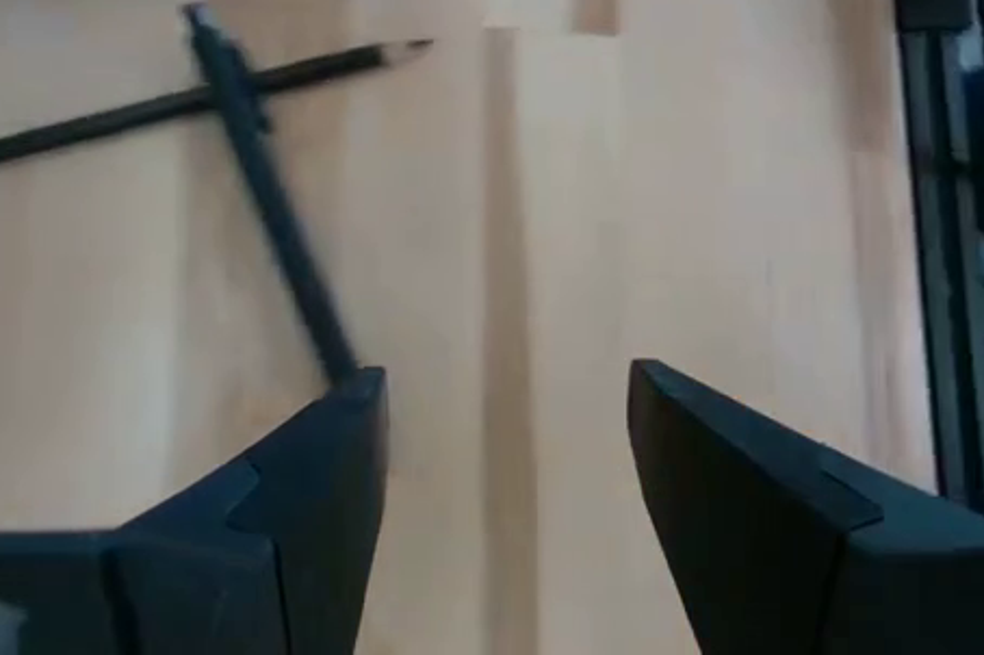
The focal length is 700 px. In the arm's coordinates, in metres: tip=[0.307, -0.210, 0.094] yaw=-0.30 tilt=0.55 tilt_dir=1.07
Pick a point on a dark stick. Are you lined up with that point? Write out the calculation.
Dark stick: at (319, 70)
Spot straight below the gripper: (430, 401)
Gap right in the picture ≈ -0.038 m
Gap up in the picture ≈ 0.105 m
Picture right, in the arm's axes = (cos(yaw), sin(yaw)) = (cos(-0.30), sin(-0.30)) = (0.955, -0.296)
Picture up, in the arm's axes = (-sin(yaw), cos(yaw)) = (0.296, 0.955)
Move = gap right * picture right + gap up * picture up = -0.038 * (0.955, -0.296) + 0.105 * (0.296, 0.955) = (-0.005, 0.112) m
New position = tip + move = (0.307, -0.210) + (-0.005, 0.112) = (0.302, -0.098) m
Distance to move = sqrt((-0.005)^2 + 0.112^2) = 0.112 m
Lined up (within 0.02 m)? 0.112 >= 0.02, so no
